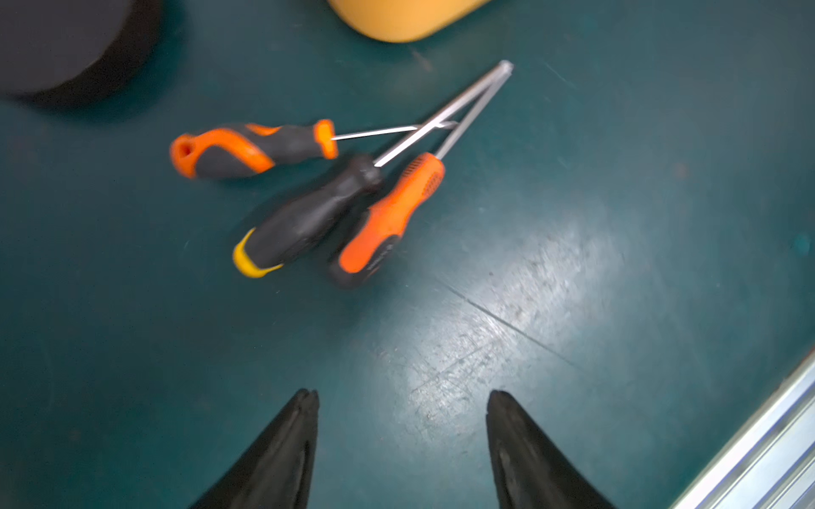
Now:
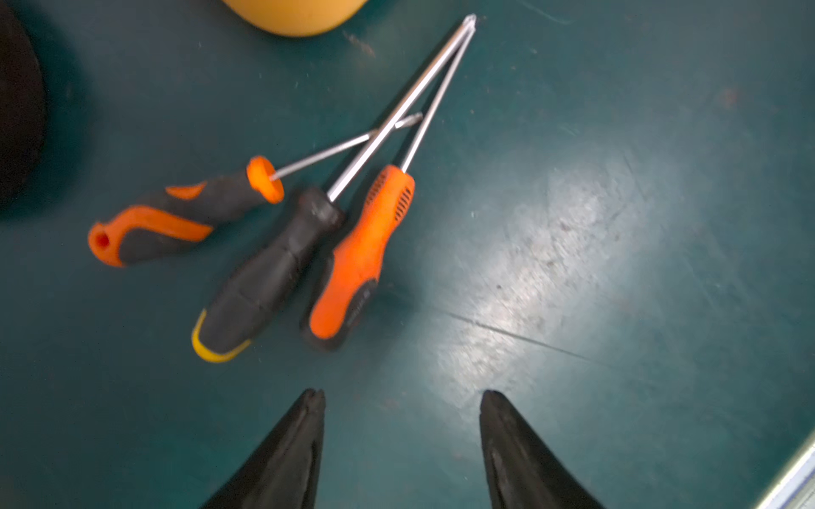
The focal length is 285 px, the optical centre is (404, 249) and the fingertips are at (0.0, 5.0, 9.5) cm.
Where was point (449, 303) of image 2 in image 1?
[449, 277]
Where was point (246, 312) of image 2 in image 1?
[289, 237]
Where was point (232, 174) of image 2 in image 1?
[302, 127]
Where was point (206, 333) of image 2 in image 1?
[252, 246]
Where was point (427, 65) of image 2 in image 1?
[467, 87]
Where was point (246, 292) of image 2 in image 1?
[295, 220]
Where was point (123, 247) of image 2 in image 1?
[201, 158]
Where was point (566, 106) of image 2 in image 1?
[564, 145]
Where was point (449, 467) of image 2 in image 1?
[421, 426]
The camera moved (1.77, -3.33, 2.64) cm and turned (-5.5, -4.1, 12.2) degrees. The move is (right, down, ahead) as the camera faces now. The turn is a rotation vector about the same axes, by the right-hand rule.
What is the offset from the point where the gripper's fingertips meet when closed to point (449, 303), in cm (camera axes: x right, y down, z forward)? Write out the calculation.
In image 1: (449, 277)
Lens distortion: small
Corrected for the turn = (449, 277) rotated by (5.5, 4.1, -12.2) degrees = (472, 238)
Disparity in y = 238 - 303 = -65 px
Pixels from centre = 238 - 249 = -11 px
Depth = (focal length * move down - pixels from centre * move ahead) / disparity = (285 * (-3.33) - (-11) * 2.64) / (-65) = (-949.05 - (-29.04)) / (-65) = -920.01 / (-65) = 14.2 cm
Right of the camera ~ 2.3 cm
Down from the camera ~ 2.5 cm
Offset = (right, down, depth) - fingertips = (2.3, 2.5, 14.2) - (0.0, 5.0, 9.5) = (2.3, -2.5, 4.7) cm
Is that point where the fingertips would close? no
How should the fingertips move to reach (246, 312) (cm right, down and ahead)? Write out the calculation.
In image 1: (289, 237)
Lens distortion: small
Corrected for the turn = (289, 237) rotated by (5.5, 4.1, -12.2) degrees = (309, 232)
Disparity in y = 232 - 312 = -80 px
Pixels from centre = 232 - 249 = -17 px
Depth = (focal length * move down - pixels from centre * move ahead) / disparity = (285 * (-3.33) - (-17) * 2.64) / (-80) = (-949.05 - (-44.88)) / (-80) = -904.17 / (-80) = 11.3 cm
Right of the camera = (x - centre x) * depth / focal length = (246 - 404) * 11.3 / 285 = -6.3 cm
Down from the camera = (y - centre y) * depth / focal length = (312 - 249) * 11.3 / 285 = 2.5 cm
Offset = (right, down, depth) - fingertips = (-6.3, 2.5, 11.3) - (0.0, 5.0, 9.5) = (-6.3, -2.5, 1.8) cm
Is that point where the fingertips would close? no
